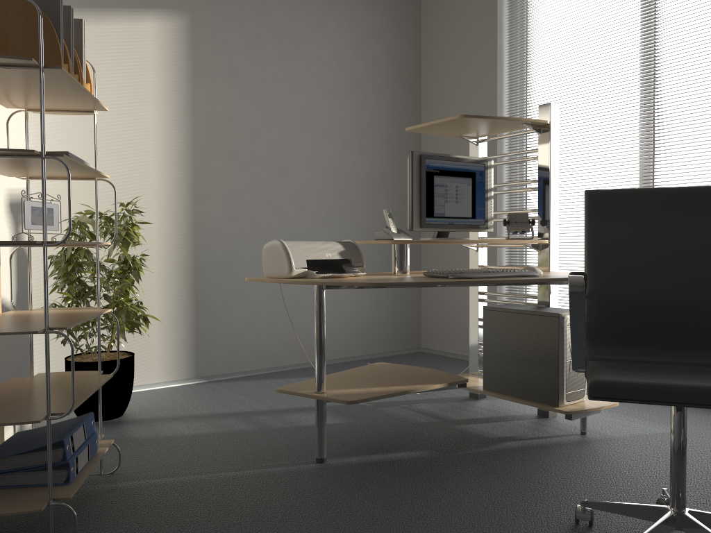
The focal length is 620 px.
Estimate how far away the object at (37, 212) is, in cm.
200.6
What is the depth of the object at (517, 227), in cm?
308.0
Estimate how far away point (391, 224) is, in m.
2.792
